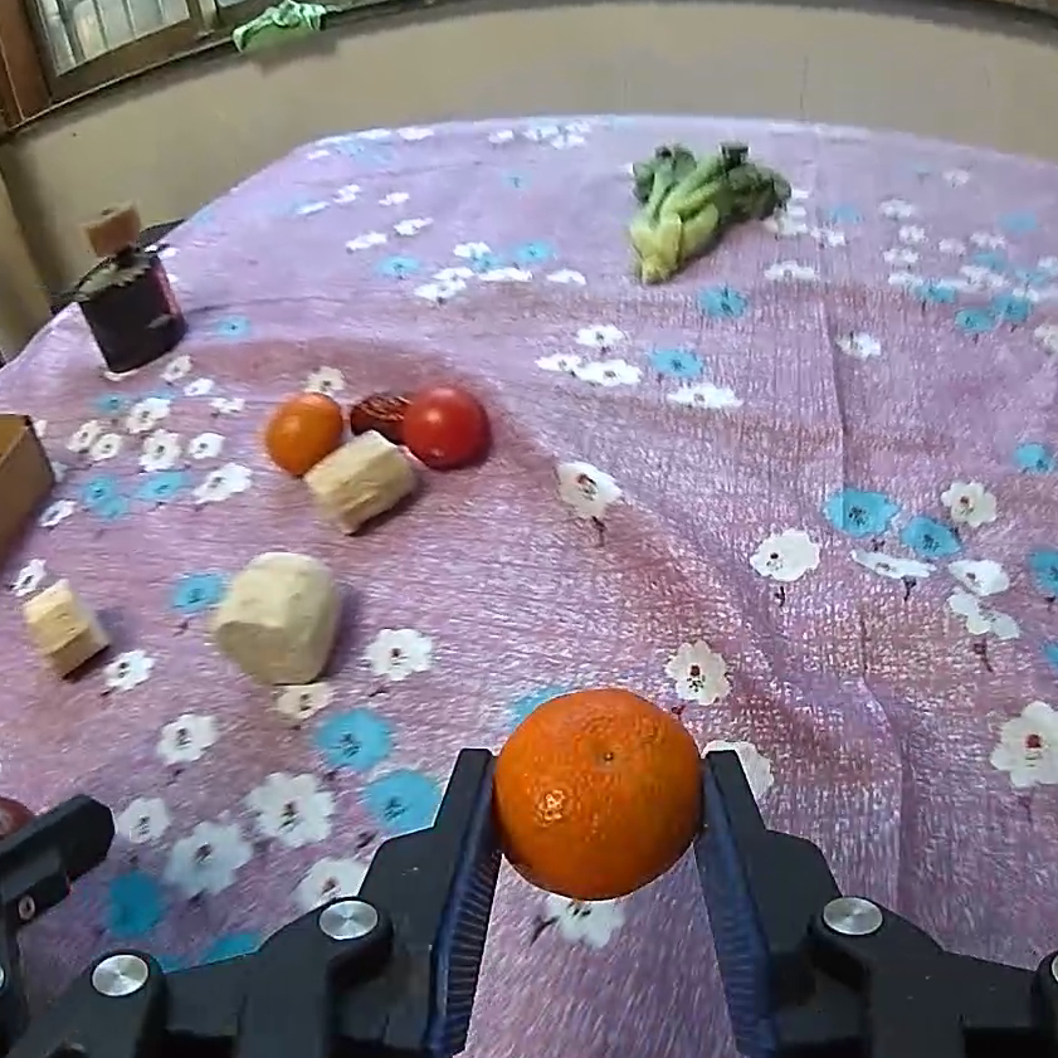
Q1. For grasp planning: is the width of the red tomato near (x=443, y=419) more than 0.013 meters?
A1. Yep.

Q2. For grasp planning: is the width of the mandarin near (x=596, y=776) less than 0.042 meters?
A2. Yep.

Q3. Which vertical direction in the frame gets the mandarin over to the red tomato near (x=443, y=419)?
A3. Up.

Q4. What is the depth of the mandarin relative to the red tomato near (x=443, y=419), as seen from the camera: closer or farther?
A4. Closer.

